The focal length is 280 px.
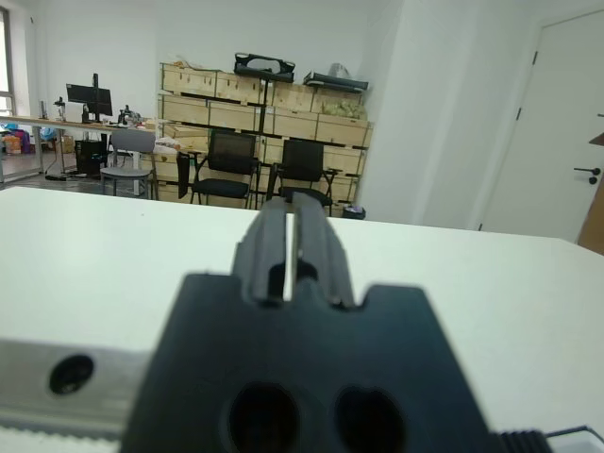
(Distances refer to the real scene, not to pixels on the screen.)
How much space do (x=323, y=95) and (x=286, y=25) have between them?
3.257 feet

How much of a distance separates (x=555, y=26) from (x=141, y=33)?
161.74 inches

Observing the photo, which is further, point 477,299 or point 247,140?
point 247,140

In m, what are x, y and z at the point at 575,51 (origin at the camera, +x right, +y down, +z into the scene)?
(2.087, -1.273, 1.886)

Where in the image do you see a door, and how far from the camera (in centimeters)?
(556, 142), 200.2 centimeters

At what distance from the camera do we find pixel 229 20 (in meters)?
3.12

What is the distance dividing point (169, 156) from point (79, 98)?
65.81 inches

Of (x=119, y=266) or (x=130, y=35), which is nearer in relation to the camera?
(x=119, y=266)

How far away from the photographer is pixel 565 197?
1.90 meters

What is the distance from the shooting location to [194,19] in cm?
311.2

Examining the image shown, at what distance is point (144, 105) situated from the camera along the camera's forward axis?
3521 millimetres

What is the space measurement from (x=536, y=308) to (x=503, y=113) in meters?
2.91

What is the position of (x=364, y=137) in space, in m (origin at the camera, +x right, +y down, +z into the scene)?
(0.835, -0.956, 2.932)

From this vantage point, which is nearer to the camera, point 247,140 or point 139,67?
point 247,140

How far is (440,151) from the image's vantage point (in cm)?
264.9

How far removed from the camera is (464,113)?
8.321ft

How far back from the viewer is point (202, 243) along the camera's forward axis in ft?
1.41

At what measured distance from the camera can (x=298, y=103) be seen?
116.10 inches
